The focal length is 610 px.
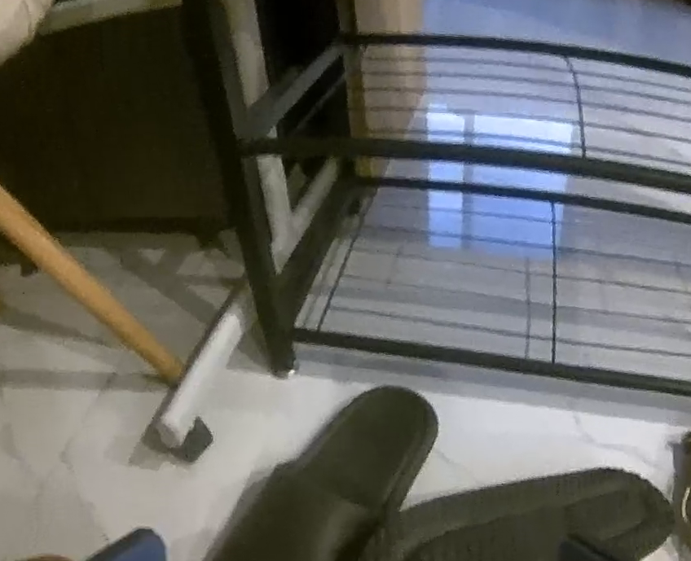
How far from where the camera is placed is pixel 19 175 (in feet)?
2.148

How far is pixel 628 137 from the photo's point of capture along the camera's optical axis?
3.245 ft

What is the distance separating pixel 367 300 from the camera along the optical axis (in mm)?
666

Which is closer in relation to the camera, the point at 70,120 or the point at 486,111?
the point at 70,120

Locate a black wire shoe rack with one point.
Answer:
(599, 163)

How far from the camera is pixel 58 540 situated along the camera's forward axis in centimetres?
46.4

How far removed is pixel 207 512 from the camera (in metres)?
0.477

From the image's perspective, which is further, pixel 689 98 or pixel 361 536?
pixel 689 98

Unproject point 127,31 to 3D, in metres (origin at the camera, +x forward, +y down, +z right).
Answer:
(0.508, -0.241, -0.200)

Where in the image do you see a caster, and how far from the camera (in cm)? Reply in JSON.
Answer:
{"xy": [198, 438], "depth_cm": 52.2}

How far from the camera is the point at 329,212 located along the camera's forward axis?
72.9 cm

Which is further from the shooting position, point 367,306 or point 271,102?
point 367,306

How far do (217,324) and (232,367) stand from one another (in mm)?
71

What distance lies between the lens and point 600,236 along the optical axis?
28.89 inches

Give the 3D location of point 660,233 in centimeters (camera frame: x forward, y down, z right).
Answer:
(73.6, -7.8, 42.0)

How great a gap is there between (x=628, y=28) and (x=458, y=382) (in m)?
1.626

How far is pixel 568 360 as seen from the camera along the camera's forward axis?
22.62 inches

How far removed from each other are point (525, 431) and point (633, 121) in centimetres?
80.2

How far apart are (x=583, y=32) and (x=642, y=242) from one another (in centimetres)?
114.1
